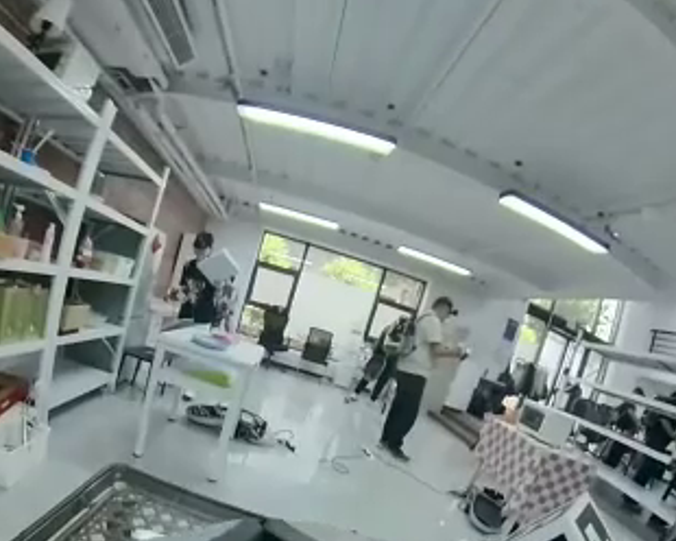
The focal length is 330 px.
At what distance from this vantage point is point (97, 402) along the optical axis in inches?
76.64

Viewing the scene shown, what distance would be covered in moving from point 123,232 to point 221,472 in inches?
84.15

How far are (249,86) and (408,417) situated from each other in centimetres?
357.0

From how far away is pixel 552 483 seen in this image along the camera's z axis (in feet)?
6.48

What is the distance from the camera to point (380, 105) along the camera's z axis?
109.36 inches

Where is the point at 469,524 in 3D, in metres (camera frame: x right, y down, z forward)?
(1.120, 1.829, 2.038)

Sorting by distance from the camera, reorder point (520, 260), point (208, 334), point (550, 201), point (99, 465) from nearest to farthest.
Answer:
point (99, 465)
point (208, 334)
point (550, 201)
point (520, 260)

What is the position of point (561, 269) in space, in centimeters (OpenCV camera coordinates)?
(316.1, -14.6, 454.7)

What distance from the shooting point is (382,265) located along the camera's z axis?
208.99 inches

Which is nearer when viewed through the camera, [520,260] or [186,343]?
[186,343]

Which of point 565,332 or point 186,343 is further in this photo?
point 565,332

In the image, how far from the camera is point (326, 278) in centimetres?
517.8

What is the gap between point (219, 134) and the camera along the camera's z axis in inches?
150.95

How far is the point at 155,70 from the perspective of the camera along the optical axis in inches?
85.11

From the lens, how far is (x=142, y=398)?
2365mm

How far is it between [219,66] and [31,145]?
5.362 ft

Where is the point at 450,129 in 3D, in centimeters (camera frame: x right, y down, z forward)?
(94.2, -117.7, 281.2)

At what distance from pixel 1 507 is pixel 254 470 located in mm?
1552

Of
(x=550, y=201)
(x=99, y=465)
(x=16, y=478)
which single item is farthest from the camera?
(x=550, y=201)

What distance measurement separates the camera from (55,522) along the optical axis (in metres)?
0.32

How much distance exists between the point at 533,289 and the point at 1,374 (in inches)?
250.50

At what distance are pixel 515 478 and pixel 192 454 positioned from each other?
2.38 meters

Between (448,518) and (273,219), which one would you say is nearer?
(448,518)
